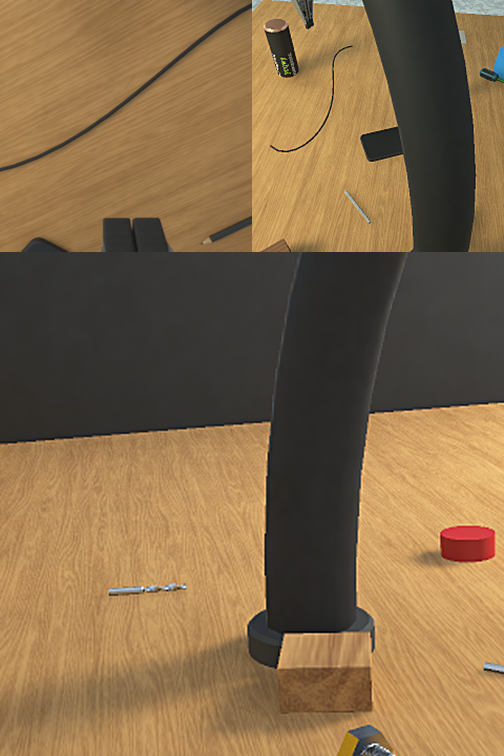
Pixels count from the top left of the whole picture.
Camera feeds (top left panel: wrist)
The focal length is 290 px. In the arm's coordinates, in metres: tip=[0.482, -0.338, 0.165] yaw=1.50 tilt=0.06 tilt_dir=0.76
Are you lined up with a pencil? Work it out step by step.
Pencil: at (232, 228)
Spot straight below the gripper: (99, 81)
Error right in the picture ≈ 0.139 m
Error up in the picture ≈ -0.163 m
Picture right, in the arm's axes = (cos(yaw), sin(yaw)) = (cos(1.50), sin(1.50)) = (0.071, 0.997)
Picture up, in the arm's axes = (-sin(yaw), cos(yaw)) = (-0.997, 0.071)
Move = error right × picture right + error up × picture up = 0.139 × (0.071, 0.997) + (-0.163) × (-0.997, 0.071) = (0.172, 0.127) m
Target = tip + move = (0.482, -0.338) + (0.172, 0.127) = (0.654, -0.211) m
Distance to move = √(0.172² + 0.127²) = 0.214 m
Lined up (within 0.02 m)? 0.214 ≥ 0.02, so no
